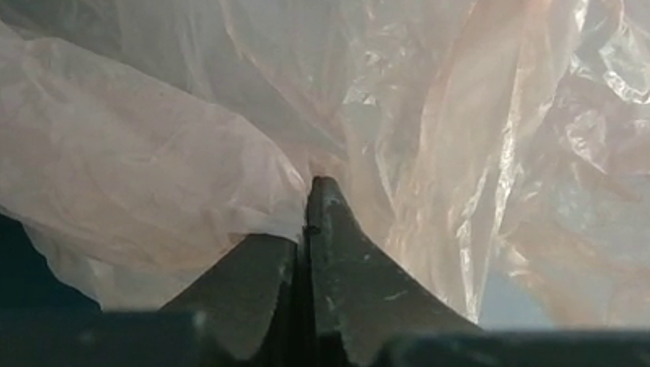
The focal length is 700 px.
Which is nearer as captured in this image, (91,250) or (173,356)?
(173,356)

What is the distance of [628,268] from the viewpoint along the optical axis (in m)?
0.198

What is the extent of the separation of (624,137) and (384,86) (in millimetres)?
70

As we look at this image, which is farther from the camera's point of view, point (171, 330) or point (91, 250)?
point (91, 250)

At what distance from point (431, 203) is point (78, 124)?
0.079m

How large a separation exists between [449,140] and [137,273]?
0.251 feet

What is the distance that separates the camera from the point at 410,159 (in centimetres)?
16.5

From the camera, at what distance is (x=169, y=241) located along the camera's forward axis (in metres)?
0.134

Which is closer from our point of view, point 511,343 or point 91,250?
point 511,343

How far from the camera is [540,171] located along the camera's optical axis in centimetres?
18.8

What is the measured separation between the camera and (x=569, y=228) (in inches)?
7.60

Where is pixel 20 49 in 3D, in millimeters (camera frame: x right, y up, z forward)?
(-65, 28, 144)

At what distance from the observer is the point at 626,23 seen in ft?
0.605

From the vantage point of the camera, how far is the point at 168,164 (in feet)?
0.439

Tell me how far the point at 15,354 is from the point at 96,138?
4.31 inches

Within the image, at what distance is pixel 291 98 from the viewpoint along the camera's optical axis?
166 mm

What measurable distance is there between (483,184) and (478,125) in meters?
0.014

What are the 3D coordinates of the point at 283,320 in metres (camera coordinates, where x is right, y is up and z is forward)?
(-0.005, -0.015, 0.078)

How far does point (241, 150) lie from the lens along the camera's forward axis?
0.133m

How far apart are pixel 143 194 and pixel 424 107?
7.1 cm

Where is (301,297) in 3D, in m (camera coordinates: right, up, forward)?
(-0.003, -0.013, 0.086)
